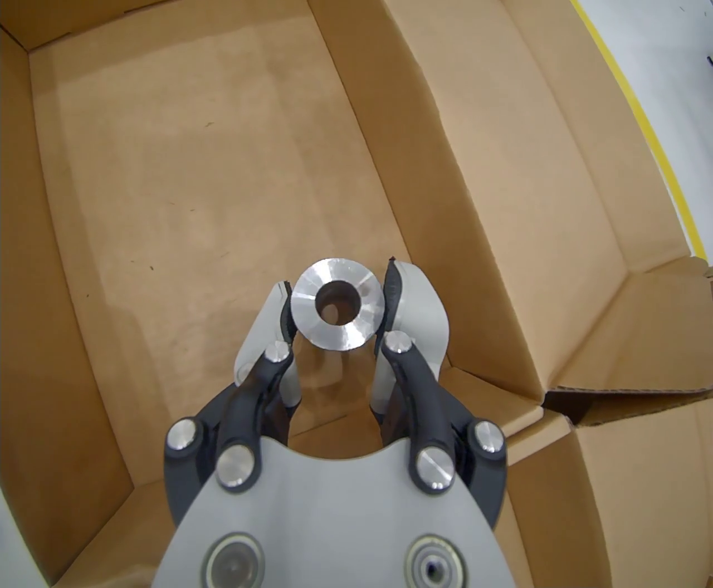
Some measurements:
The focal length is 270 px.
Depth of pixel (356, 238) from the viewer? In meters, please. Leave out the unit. 0.171
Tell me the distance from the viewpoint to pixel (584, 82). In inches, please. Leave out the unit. 8.5
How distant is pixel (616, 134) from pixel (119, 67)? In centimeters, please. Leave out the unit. 39.7
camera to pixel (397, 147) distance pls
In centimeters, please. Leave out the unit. 14.6
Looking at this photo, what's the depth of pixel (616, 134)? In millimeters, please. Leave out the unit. 213
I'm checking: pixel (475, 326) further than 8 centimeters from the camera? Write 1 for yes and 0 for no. 1
